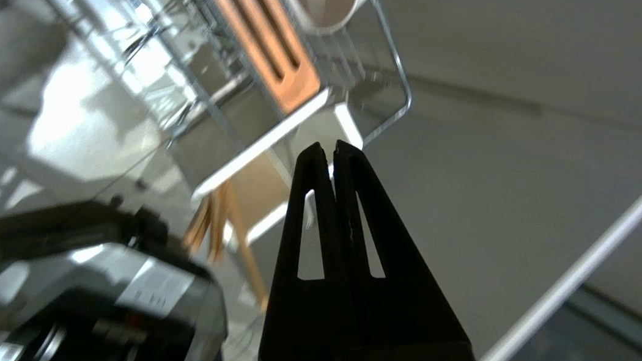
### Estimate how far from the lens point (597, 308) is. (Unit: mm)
612 millimetres, roughly.

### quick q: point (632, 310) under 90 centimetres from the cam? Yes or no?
yes

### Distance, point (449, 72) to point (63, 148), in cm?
They're about 72.2 centimetres apart.

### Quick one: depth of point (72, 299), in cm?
64.9 centimetres or so.

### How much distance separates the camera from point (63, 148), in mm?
Depth: 764 millimetres.

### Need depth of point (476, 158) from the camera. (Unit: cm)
Point (476, 158) sits about 42.0 centimetres away.

